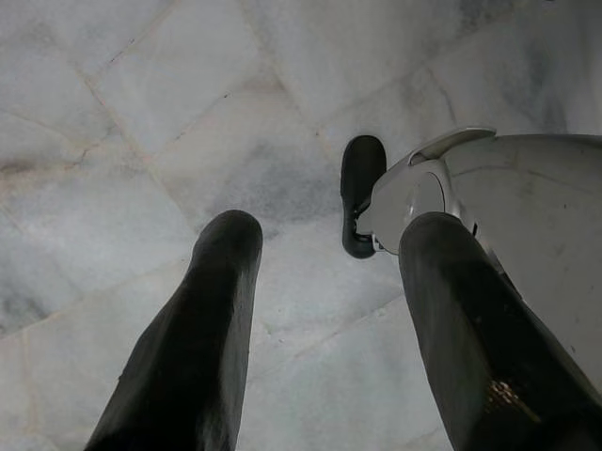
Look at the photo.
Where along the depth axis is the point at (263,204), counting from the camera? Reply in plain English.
The distance from the camera to the point at (263,204) is 59.5 centimetres.
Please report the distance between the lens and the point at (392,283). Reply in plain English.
Seen from the camera, the point at (392,283) lies at a depth of 61.7 centimetres.
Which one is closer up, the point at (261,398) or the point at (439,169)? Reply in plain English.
From the camera's viewpoint, the closer of the point at (261,398) and the point at (439,169) is the point at (439,169).
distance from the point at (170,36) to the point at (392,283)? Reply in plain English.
The 3D distance between the point at (170,36) and the point at (392,283) comes to 50.4 centimetres.
